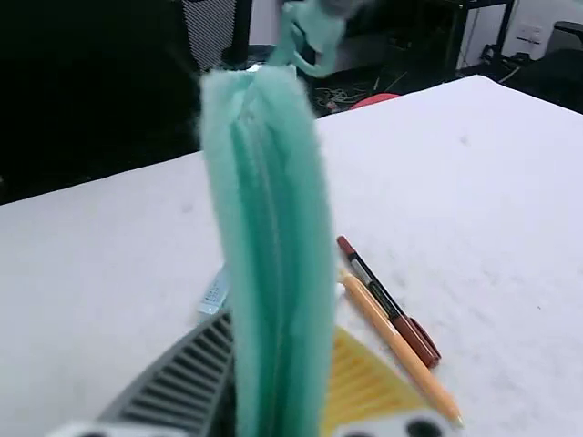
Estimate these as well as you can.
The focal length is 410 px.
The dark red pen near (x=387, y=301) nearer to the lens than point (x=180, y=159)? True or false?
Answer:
true
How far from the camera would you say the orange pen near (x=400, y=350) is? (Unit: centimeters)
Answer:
28.9
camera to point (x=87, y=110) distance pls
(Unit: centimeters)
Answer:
55.4
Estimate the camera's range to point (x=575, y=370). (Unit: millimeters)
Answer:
279
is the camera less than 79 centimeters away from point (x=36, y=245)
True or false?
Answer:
true
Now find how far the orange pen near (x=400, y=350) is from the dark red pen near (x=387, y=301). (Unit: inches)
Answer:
1.6
